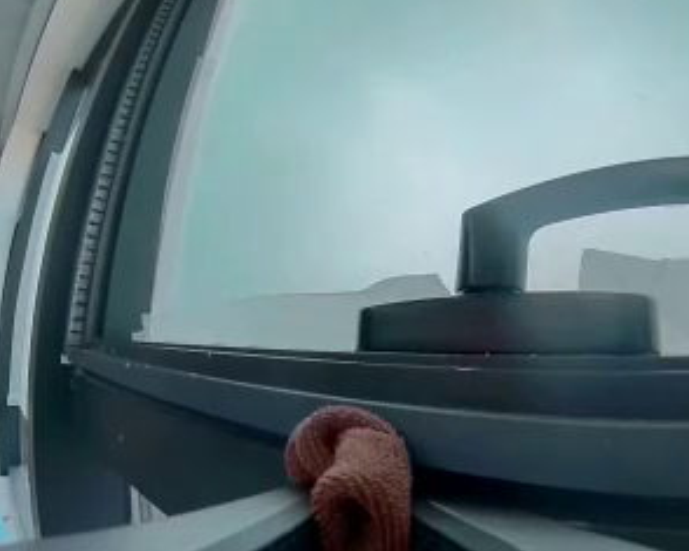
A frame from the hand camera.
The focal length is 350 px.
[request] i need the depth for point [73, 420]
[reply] 33.1 cm
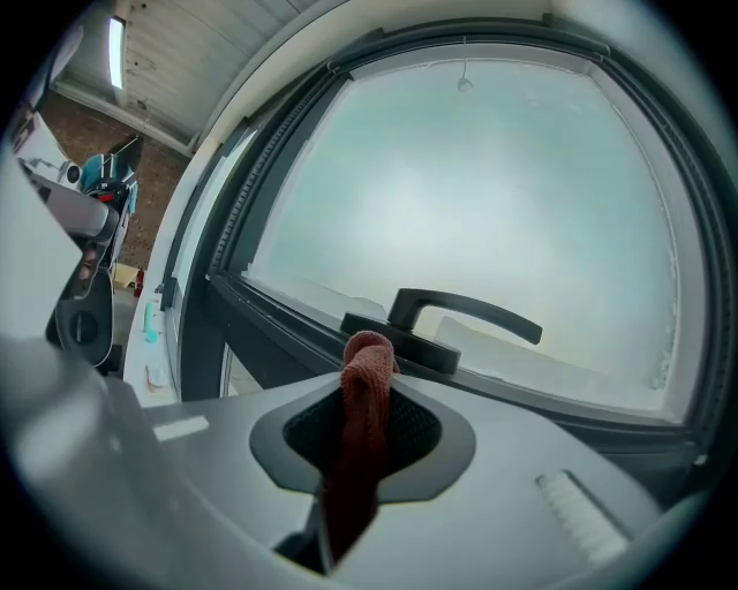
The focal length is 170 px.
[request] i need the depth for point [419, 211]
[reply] 20.5 cm
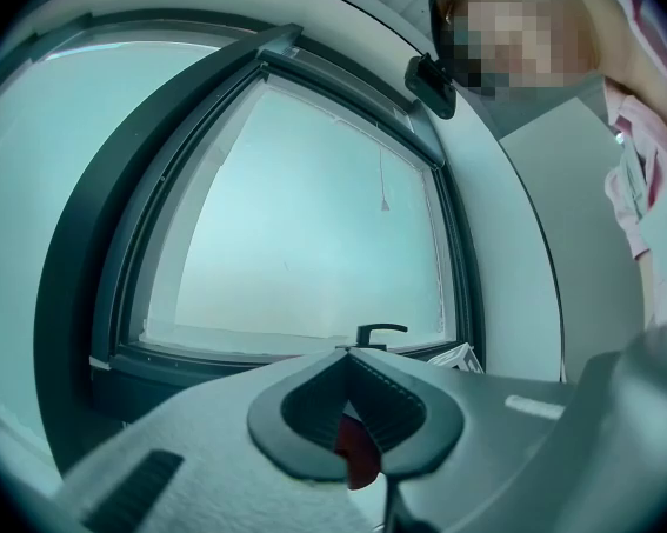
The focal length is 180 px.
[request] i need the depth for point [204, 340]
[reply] 23.8 cm
